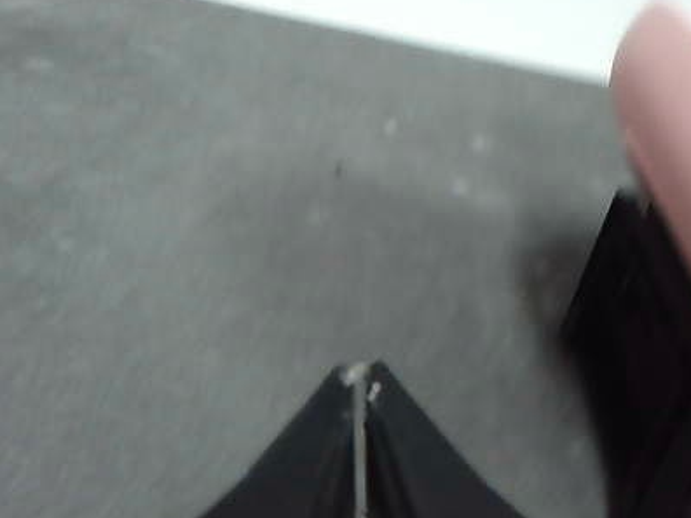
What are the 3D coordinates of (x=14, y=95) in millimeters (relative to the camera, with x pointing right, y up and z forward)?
(-202, 101, 484)

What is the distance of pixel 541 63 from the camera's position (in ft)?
2.347

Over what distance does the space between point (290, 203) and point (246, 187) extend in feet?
0.089

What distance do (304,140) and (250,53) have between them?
0.505ft

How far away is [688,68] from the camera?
22.8 centimetres

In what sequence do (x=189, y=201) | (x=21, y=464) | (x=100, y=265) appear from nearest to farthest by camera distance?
(x=21, y=464) < (x=100, y=265) < (x=189, y=201)

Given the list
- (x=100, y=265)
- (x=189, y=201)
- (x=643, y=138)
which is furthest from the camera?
(x=189, y=201)

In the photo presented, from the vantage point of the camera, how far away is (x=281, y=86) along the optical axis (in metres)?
0.577

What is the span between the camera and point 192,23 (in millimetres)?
654

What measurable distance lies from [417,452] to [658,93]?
179 mm

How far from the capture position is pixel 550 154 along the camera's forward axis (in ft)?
1.836

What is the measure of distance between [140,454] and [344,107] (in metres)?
0.342

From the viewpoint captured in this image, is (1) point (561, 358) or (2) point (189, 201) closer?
(1) point (561, 358)

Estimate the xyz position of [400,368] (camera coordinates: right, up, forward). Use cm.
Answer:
(2.3, -4.6, 33.8)

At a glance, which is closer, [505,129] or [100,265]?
[100,265]

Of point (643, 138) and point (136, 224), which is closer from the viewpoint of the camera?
point (643, 138)

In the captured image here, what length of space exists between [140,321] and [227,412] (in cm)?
6.0

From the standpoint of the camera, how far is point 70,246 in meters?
0.366

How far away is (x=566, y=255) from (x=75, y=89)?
1.056 feet

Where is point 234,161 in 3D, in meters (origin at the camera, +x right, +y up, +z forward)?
(-0.065, 0.057, 0.463)

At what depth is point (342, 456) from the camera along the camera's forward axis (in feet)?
0.329

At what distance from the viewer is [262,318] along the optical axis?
0.349 meters

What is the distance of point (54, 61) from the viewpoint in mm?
536
